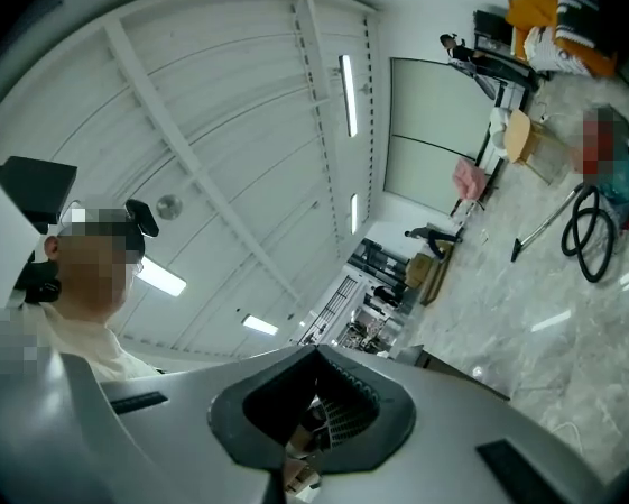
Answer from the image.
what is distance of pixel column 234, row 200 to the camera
184.1 cm

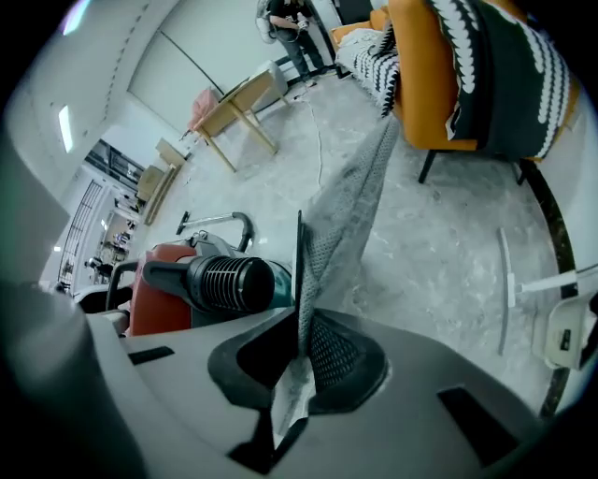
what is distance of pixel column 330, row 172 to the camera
60.2 cm

